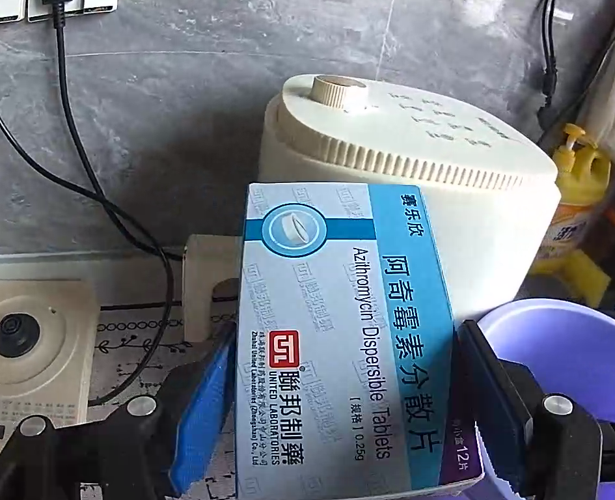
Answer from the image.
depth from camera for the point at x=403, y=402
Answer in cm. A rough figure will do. roughly 10 cm
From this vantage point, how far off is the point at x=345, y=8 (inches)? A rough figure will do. roughly 13 in
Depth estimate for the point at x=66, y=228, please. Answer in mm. roughly 376 mm
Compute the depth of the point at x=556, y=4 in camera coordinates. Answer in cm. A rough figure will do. roughly 36 cm
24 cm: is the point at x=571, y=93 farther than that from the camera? yep
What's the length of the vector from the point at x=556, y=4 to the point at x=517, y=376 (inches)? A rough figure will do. roughly 20 in
